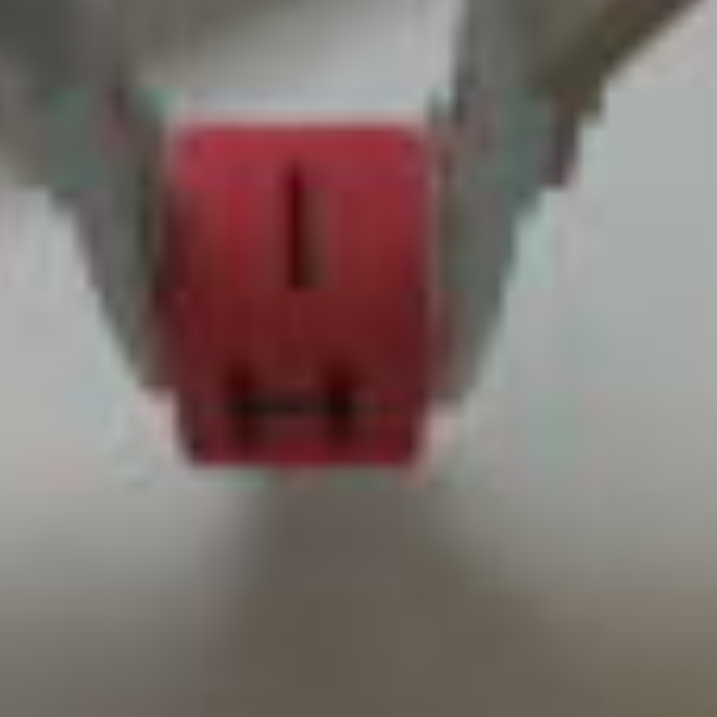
How far does the camera sit from the spot at (522, 522)? I need it in centimetres. -> 23.2 centimeters.
what is distance of the spot at (660, 56) to the camera
I need it in centimetres. -> 30.0 centimeters.
What depth does the camera see the spot at (6, 660) at? I need it in centimetres. -> 21.5 centimeters.
How far is the spot at (522, 522) located from the spot at (270, 547)? I need it in centimetres. -> 4.4 centimeters.
What is the distance between the spot at (446, 459) and the spot at (660, 56), measured point to point? I need it in centimetres. -> 11.9 centimeters.
Is the spot at (270, 547) less than 9 centimeters out from the lens? -> Nope.
Checking: how far is the spot at (446, 459) from my camera right now? I need it in centimetres. -> 23.9 centimeters.
